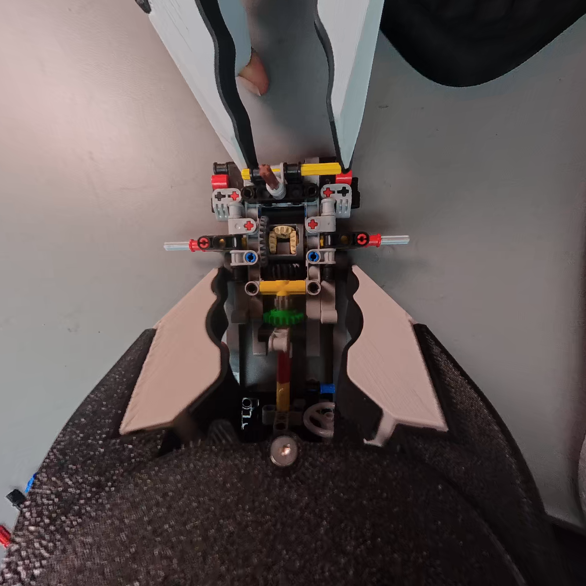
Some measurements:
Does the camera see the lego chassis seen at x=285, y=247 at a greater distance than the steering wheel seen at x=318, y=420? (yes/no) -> yes
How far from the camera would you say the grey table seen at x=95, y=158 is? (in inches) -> 6.0 in
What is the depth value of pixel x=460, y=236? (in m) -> 0.149 m
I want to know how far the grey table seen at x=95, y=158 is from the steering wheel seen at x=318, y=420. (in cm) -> 19.9 cm
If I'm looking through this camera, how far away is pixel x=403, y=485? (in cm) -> 4.7 cm
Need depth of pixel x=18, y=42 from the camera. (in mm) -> 148 mm
